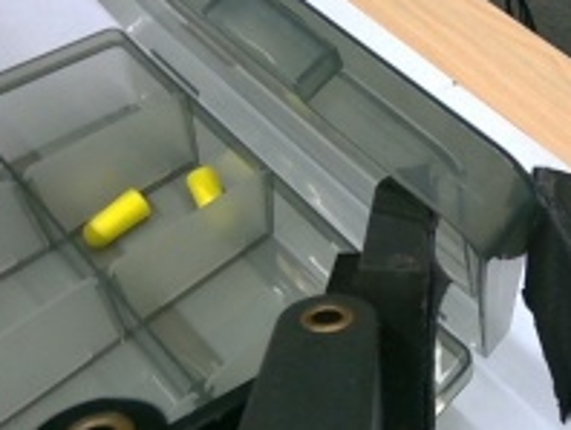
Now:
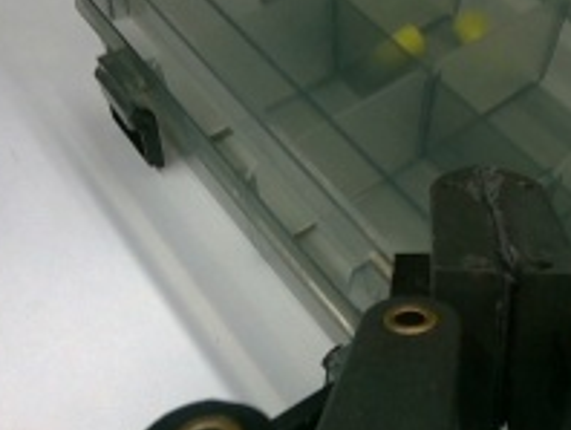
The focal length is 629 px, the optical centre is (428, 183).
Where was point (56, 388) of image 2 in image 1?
out of view
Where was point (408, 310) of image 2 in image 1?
on the gripper
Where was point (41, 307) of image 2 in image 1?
out of view
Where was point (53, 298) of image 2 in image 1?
out of view
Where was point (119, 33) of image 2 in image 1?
out of view
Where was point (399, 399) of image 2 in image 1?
on the gripper
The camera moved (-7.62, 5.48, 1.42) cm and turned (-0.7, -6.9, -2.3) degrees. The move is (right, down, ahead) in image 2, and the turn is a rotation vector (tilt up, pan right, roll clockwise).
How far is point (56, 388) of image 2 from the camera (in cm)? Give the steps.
Match in image 1: out of view, so can't triangulate
Estimated depth ≈ 16.0 cm
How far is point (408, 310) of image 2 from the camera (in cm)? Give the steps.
Match in image 1: it moves with the camera, so can't triangulate
Estimated depth ≈ 7.4 cm
